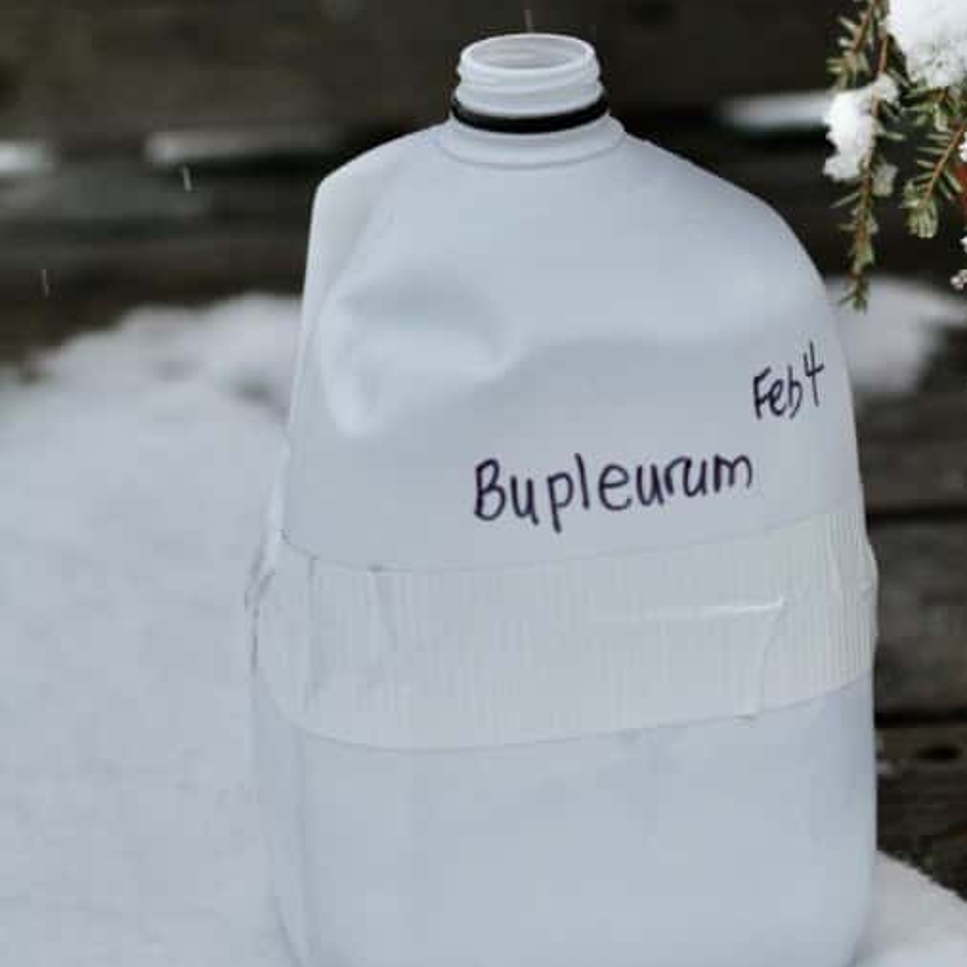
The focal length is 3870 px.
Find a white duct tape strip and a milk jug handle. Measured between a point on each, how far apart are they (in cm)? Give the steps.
White duct tape strip: pixel (566, 639), depth: about 98.5 cm
Milk jug handle: pixel (341, 232), depth: about 103.3 cm
Offset across the image: about 11.9 cm
Depth offset = 103.3 - 98.5 = 4.8 cm
Total distance = sqrt(offset across the image^2 + depth offset^2) = sqrt(11.9^2 + 4.8^2) = 12.8 cm
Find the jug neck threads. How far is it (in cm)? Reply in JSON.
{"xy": [528, 85], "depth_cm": 100.1}
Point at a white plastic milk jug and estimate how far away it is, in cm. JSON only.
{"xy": [566, 591], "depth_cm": 98.5}
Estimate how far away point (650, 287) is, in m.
0.986
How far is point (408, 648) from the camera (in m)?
0.987
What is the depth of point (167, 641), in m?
1.254
